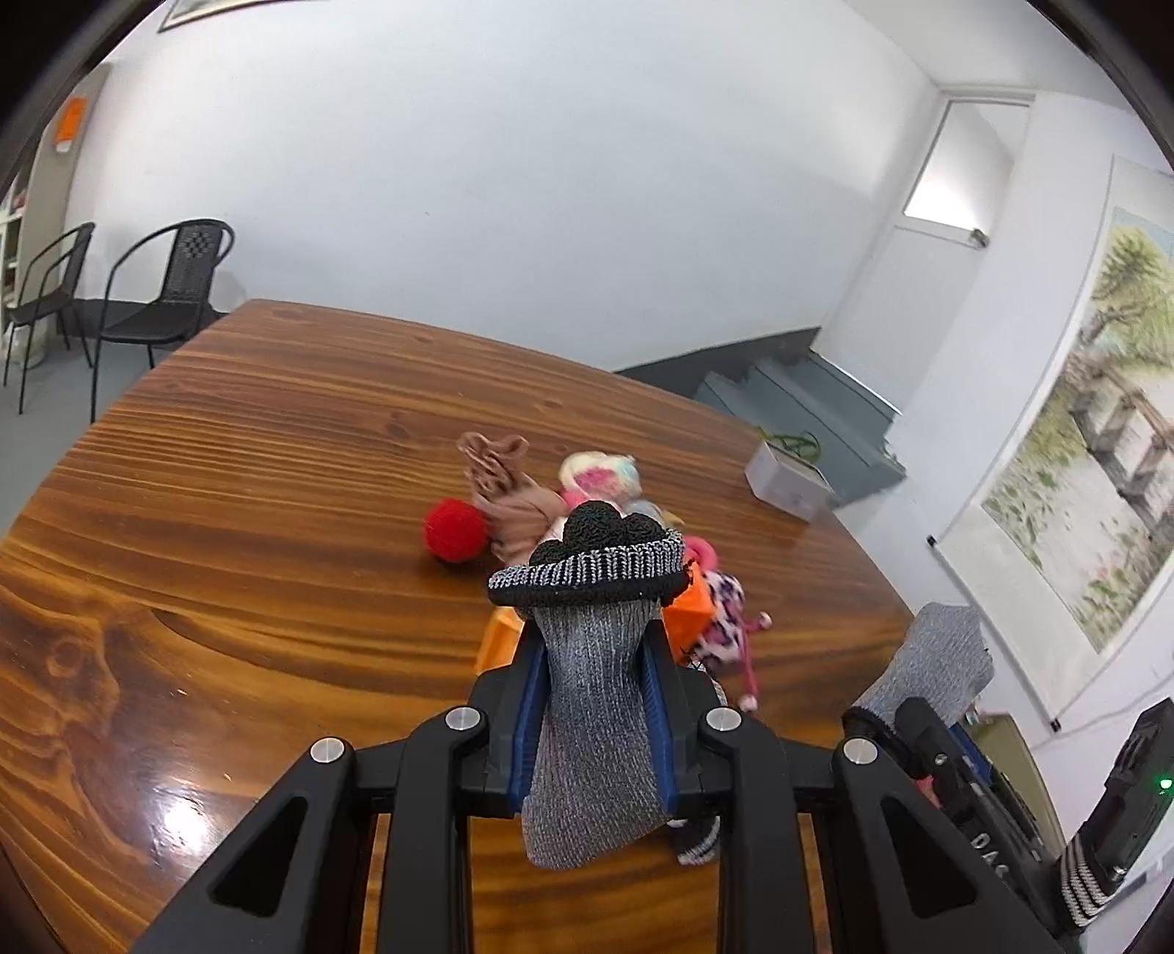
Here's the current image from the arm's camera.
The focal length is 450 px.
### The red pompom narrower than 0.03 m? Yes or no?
No.

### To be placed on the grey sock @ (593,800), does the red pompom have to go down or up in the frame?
Down.

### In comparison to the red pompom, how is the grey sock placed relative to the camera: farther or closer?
Closer.

